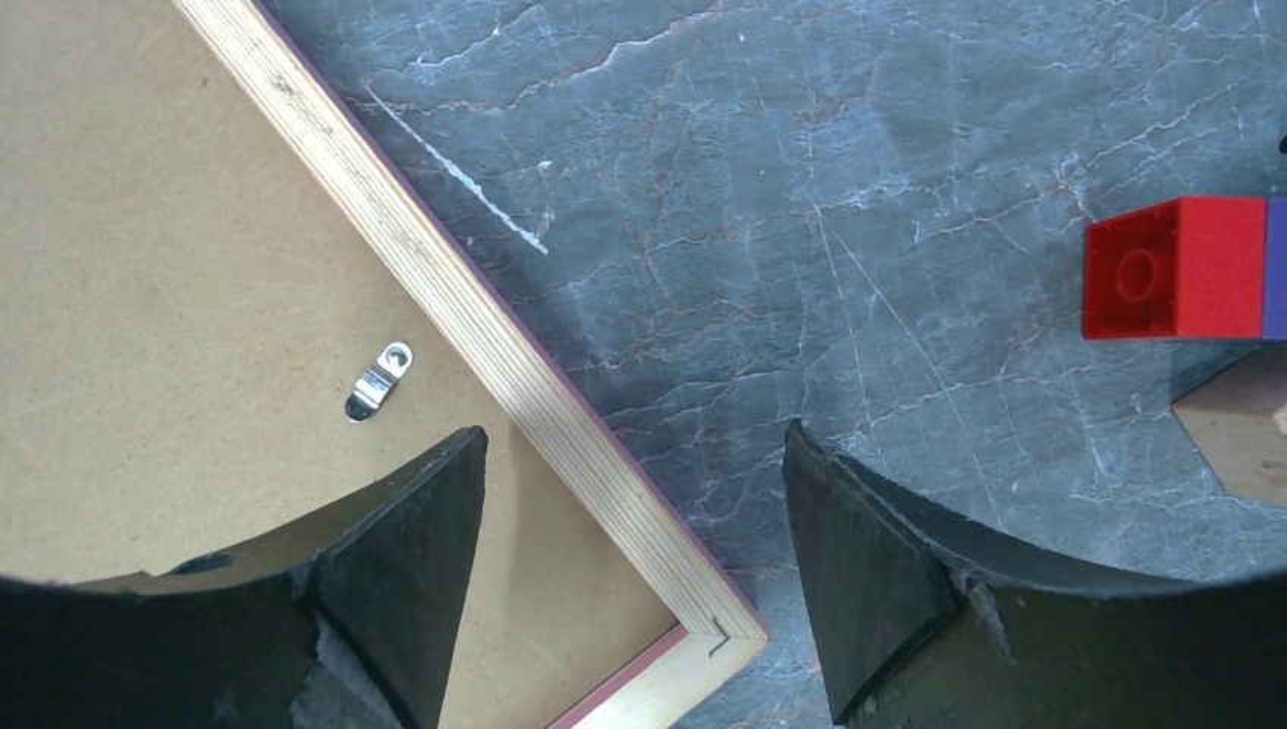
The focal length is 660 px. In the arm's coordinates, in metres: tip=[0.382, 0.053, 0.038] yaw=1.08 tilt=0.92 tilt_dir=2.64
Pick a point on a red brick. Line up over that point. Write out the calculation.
Red brick: pixel (1176, 266)
Spot straight below the gripper: (633, 431)
Gap right in the image ≈ 0.123 m
Gap up in the image ≈ 0.040 m
Image right, in the arm's axes = (cos(yaw), sin(yaw)) = (cos(1.08), sin(1.08)) = (0.471, 0.882)
Image up, in the arm's axes = (-sin(yaw), cos(yaw)) = (-0.882, 0.471)
Move = gap right × image right + gap up × image up = 0.123 × (0.471, 0.882) + 0.040 × (-0.882, 0.471) = (0.023, 0.127) m
New position = tip + move = (0.382, 0.053) + (0.023, 0.127) = (0.405, 0.180) m
Distance to move = √(0.023² + 0.127²) = 0.129 m
Lined up before the move (within 0.02 m)? 0.129 ≥ 0.02, so no
